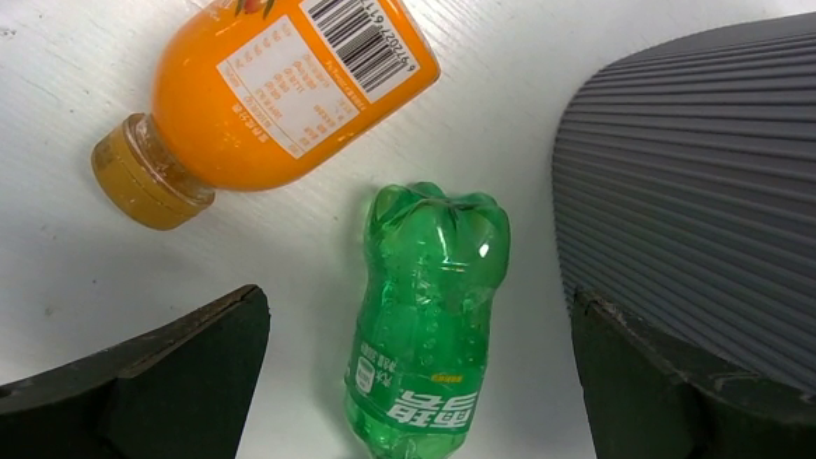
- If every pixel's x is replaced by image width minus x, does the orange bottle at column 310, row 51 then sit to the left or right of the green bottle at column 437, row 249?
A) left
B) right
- B
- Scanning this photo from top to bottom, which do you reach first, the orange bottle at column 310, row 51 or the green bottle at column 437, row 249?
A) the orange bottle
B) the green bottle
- A
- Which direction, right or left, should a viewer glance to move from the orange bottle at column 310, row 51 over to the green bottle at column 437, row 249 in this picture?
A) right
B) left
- A
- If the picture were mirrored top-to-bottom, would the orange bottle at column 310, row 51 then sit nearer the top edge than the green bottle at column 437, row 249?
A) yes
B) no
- B
